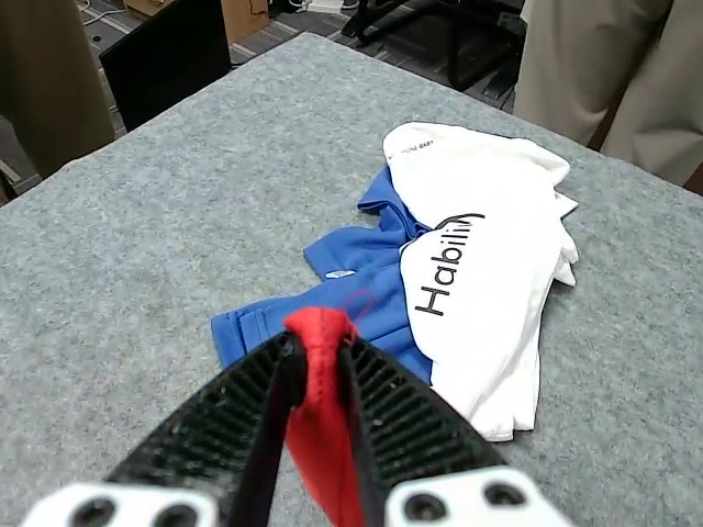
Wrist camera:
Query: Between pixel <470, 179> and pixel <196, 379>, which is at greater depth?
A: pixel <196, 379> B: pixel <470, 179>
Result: B
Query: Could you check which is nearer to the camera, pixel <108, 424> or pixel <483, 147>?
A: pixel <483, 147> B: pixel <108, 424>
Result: B
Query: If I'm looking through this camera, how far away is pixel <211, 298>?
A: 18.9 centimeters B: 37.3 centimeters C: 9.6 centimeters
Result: B
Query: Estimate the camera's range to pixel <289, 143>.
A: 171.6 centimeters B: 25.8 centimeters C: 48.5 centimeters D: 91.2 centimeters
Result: C
